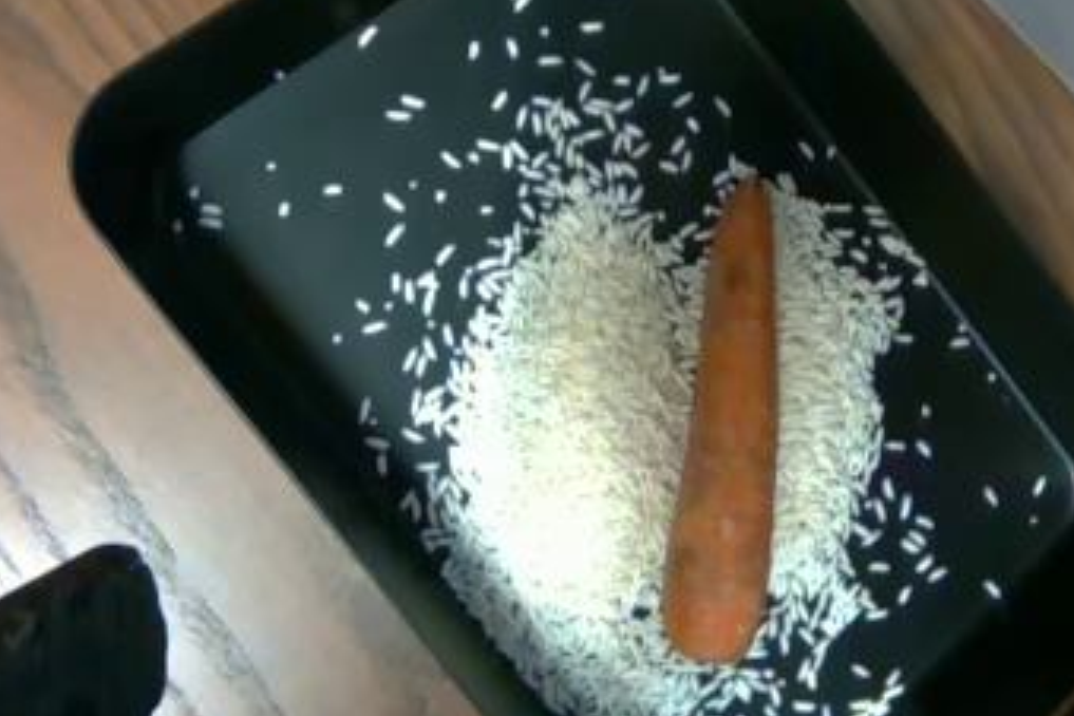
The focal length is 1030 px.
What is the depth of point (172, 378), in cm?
26.6
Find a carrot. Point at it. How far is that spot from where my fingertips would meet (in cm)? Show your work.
Where the fingertips would meet: at (631, 597), depth ~ 9.5 cm
Carrot: at (720, 537), depth ~ 26.3 cm
Forward = object depth - fingertip depth = 26.3 - 9.5 = 16.8 cm
Right of the fingertips ~ 2.1 cm
Down from the fingertips ~ 4.4 cm
Distance = sqrt(forward**2 + right**2 + down**2) = sqrt(16.8**2 + 2.1**2 + 4.4**2) = 17.5 cm
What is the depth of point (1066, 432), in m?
0.315
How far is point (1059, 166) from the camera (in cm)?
33.6
